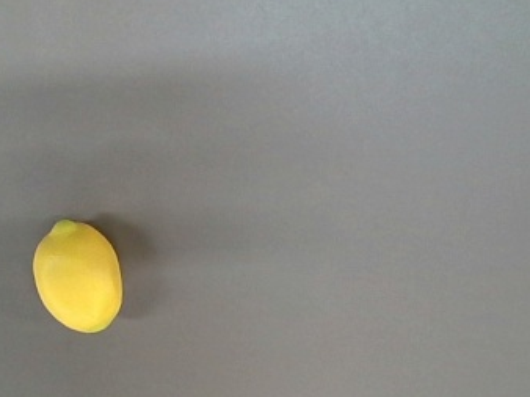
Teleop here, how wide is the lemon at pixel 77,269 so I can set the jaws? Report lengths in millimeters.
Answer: 63
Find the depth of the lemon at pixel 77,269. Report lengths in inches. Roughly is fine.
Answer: 18
